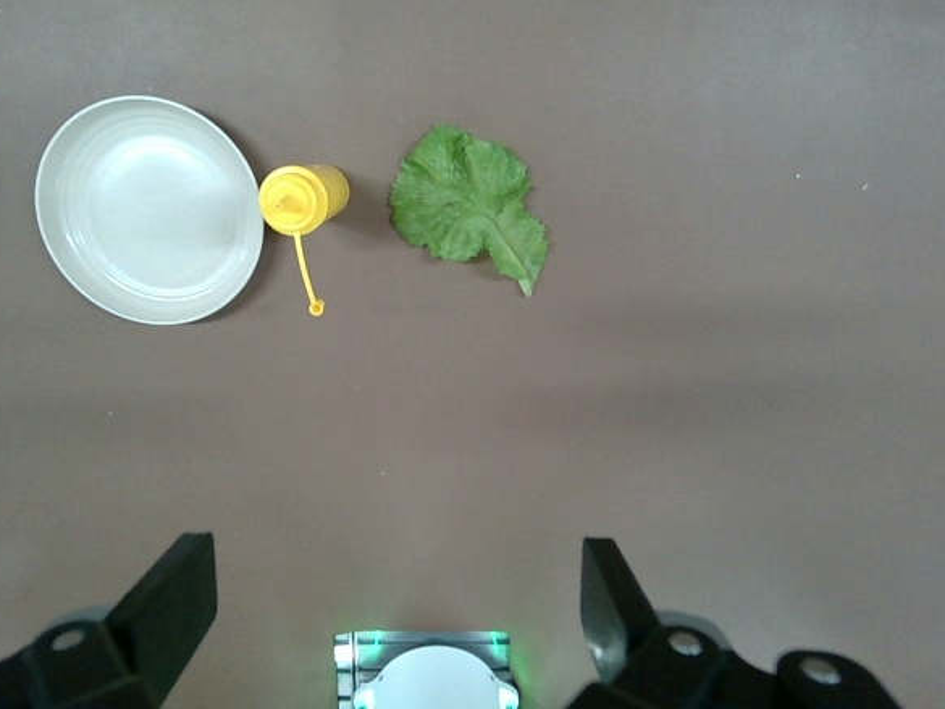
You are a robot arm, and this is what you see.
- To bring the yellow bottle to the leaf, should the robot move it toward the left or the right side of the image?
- right
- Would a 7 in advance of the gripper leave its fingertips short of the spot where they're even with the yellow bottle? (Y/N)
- Y
